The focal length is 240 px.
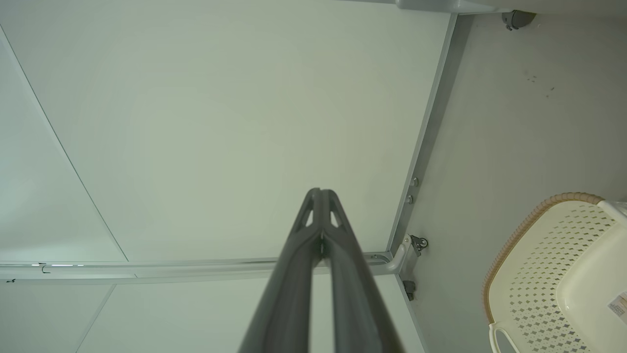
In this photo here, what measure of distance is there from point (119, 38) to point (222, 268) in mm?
837

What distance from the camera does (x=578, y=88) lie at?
390mm

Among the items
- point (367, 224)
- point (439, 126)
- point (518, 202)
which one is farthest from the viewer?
point (367, 224)

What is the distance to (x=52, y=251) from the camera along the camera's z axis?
3.017ft

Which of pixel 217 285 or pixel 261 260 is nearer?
pixel 217 285

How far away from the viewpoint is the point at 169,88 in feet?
2.19

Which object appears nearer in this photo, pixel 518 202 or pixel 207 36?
pixel 518 202

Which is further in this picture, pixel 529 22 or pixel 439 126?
pixel 439 126

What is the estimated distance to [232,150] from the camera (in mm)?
782

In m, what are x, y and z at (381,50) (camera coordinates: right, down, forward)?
(0.189, -0.345, 0.652)

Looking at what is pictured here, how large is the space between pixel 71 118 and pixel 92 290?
2.051 feet

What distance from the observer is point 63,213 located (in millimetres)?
828

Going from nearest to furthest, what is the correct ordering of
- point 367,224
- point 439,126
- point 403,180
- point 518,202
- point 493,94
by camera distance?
1. point 518,202
2. point 493,94
3. point 439,126
4. point 403,180
5. point 367,224

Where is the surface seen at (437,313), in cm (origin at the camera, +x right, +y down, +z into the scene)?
(44.3, 48.6, 84.0)

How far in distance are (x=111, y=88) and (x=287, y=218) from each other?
686mm

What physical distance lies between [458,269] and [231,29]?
0.94m

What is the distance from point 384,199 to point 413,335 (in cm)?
46.5

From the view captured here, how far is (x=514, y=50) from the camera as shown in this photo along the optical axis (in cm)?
51.1

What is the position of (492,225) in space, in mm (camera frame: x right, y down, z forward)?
(451, 123, 593)

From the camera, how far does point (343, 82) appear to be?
69.4cm

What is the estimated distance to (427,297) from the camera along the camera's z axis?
2.935ft

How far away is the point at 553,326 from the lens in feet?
1.27

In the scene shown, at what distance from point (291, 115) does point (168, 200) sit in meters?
0.54
